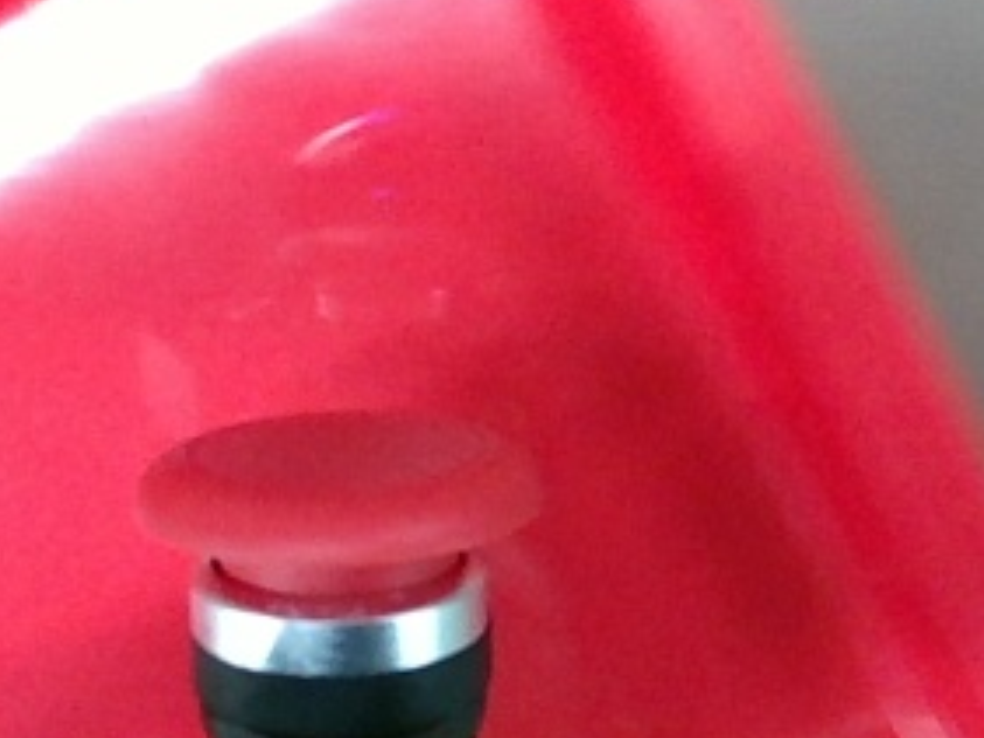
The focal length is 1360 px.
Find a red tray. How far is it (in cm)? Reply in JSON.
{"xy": [709, 26], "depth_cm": 17.6}
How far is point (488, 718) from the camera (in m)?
0.22
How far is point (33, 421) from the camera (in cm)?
21.0
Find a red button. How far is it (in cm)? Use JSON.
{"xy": [334, 550], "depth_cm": 12.0}
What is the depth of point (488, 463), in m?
0.14
